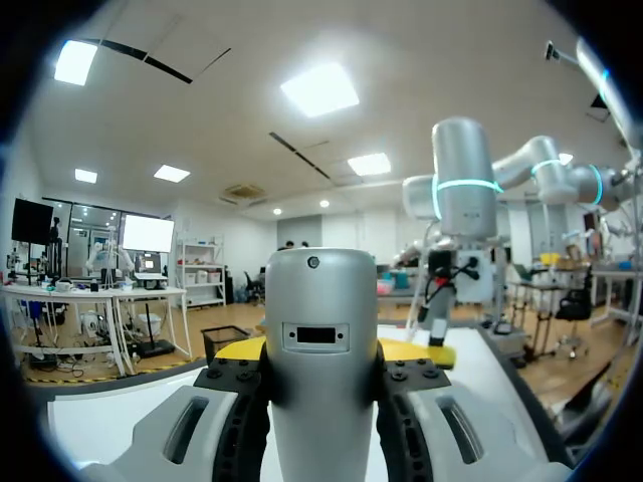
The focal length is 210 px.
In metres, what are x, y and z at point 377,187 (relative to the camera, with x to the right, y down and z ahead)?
(1.026, -1.235, 4.093)

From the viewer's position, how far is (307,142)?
261.9 centimetres

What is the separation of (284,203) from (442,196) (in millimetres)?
4918

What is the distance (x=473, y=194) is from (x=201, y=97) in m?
2.449

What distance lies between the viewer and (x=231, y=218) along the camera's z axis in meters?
5.309

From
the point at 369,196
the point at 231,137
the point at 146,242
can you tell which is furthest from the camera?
the point at 369,196

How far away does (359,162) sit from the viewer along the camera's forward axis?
125.36 inches

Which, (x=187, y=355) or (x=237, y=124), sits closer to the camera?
(x=187, y=355)

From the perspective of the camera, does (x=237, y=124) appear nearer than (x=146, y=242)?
No

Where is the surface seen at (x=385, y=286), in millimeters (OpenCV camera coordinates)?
(499, 325, 1740)

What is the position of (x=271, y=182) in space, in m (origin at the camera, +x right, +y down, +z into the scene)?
(-1.055, -1.280, 3.885)

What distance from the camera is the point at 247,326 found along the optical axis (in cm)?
311.2

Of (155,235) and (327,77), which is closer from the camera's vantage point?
(327,77)

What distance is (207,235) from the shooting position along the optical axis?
4702mm

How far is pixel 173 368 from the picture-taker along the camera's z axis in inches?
12.39

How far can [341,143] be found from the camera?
2.667 metres

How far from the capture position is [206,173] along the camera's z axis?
10.480 ft

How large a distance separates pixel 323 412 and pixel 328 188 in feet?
14.461

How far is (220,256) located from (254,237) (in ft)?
3.979

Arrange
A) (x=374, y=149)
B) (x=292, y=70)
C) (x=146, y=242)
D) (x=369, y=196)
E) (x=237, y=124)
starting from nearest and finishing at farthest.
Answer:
(x=292, y=70), (x=146, y=242), (x=237, y=124), (x=374, y=149), (x=369, y=196)

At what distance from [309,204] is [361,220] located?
143.4 centimetres

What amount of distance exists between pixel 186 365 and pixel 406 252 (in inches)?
67.70

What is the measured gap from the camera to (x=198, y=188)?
12.396 feet
